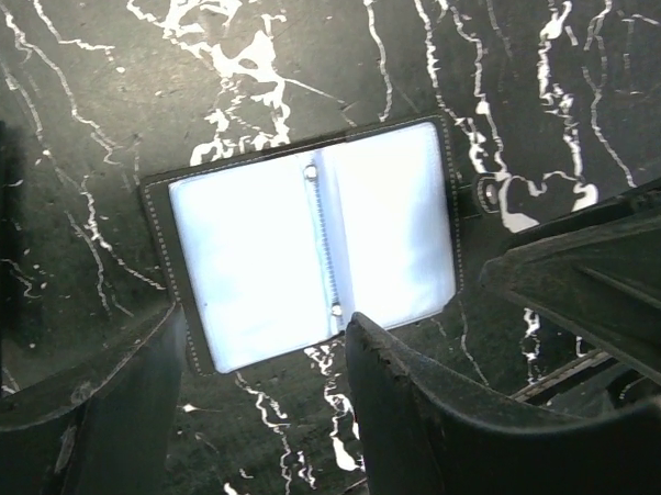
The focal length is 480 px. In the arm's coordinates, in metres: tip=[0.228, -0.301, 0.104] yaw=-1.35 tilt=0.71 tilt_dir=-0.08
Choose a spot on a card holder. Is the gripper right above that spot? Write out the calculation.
Card holder: at (305, 229)
Going straight down, the gripper lands at: (221, 266)
Error right in the picture ≈ 0.041 m
Error up in the picture ≈ 0.017 m
Picture right, in the arm's axes = (cos(yaw), sin(yaw)) = (cos(-1.35), sin(-1.35)) = (0.219, -0.976)
Picture up, in the arm's axes = (-sin(yaw), cos(yaw)) = (0.976, 0.219)
Move = error right × picture right + error up × picture up = 0.041 × (0.219, -0.976) + 0.017 × (0.976, 0.219) = (0.026, -0.036) m
Goal = tip + move = (0.228, -0.301) + (0.026, -0.036) = (0.254, -0.337) m
Length of the move = √(0.026² + (-0.036)²) = 0.044 m
Lined up (within 0.02 m)? 0.044 ≥ 0.02, so no
